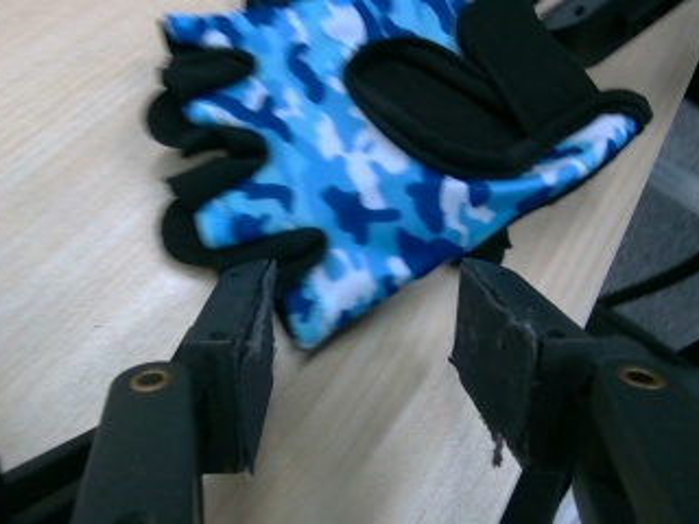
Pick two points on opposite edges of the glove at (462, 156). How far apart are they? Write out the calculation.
Real size ≈ 11.5 cm
Edges: (172, 189), (630, 138)
Size in pixels = √((630 - 172)² + (189 - 138)²) = 461 px
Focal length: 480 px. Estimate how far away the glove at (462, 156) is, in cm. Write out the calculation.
Depth = focal length × real size / size in pixels = 480 × 11.5 / 461 = 12.0 cm
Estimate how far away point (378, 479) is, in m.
0.105
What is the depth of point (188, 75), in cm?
11.6
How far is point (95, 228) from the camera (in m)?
0.114
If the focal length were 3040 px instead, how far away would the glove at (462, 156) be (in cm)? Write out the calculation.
Depth = focal length × real size / size in pixels = 3040 × 11.5 / 461 = 75.8 cm
